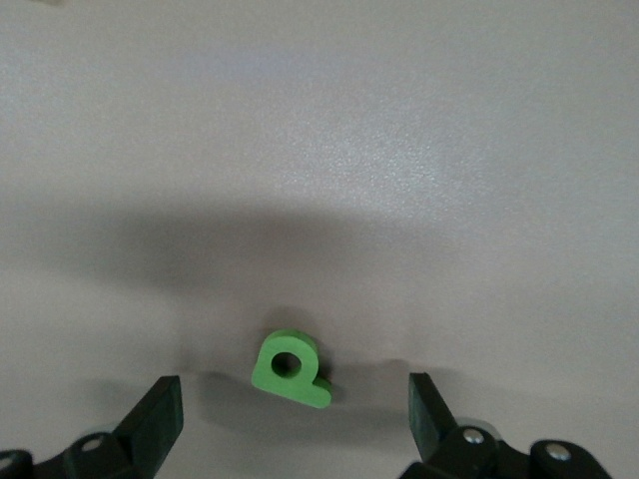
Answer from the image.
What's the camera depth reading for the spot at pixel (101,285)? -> It's 150mm away.
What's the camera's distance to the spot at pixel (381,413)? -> That's 158mm.
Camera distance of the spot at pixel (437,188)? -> Depth: 150mm.
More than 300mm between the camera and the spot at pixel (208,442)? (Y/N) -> N
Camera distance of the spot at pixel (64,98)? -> Its depth is about 143mm.
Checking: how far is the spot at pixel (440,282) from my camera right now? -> Looks like 153mm.
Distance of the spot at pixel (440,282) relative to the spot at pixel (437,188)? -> Somewhere around 37mm.
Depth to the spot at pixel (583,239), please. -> It's about 153mm away.
